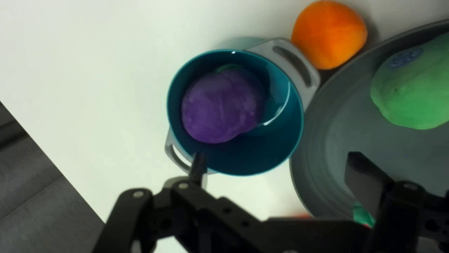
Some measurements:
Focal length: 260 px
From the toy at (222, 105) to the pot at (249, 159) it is 6.4 cm.
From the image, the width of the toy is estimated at 8.1 cm.
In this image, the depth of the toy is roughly 21.8 cm.
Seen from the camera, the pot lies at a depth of 24.9 cm.
